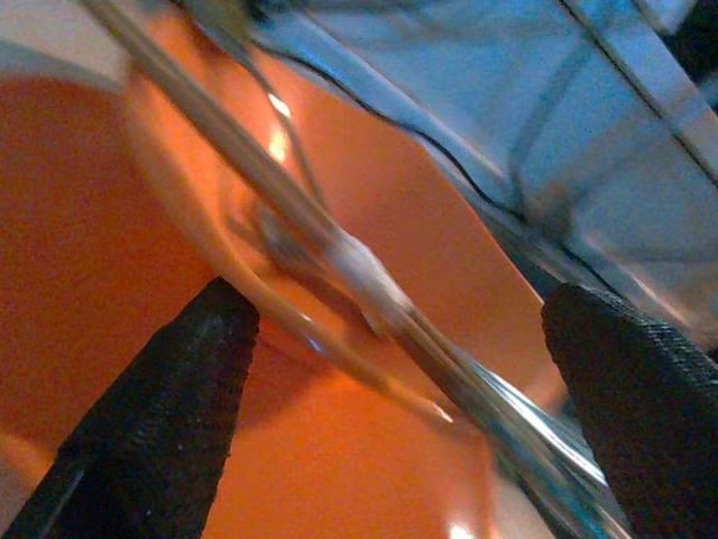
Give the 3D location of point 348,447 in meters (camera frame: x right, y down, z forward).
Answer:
(-0.006, 0.063, 0.164)

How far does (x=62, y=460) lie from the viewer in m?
0.06

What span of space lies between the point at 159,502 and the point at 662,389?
0.07 meters

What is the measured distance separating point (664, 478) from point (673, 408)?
10 millimetres

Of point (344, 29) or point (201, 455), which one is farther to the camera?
point (344, 29)

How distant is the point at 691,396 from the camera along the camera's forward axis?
62 millimetres

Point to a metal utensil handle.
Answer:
(370,288)

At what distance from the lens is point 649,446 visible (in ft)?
0.22

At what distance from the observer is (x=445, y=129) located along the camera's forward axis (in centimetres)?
49.9

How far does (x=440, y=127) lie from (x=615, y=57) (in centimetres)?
18.1

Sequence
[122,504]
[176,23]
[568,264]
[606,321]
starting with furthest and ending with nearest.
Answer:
1. [568,264]
2. [176,23]
3. [606,321]
4. [122,504]

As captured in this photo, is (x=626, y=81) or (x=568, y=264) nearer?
(x=626, y=81)

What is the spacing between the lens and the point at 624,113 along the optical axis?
19.06 inches

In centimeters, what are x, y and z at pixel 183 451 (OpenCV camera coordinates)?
(-2.6, 2.6, 6.4)

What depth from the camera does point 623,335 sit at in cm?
7.7

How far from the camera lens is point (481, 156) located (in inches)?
20.34

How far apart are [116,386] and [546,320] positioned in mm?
85

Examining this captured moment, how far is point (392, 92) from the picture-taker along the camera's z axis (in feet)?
1.52
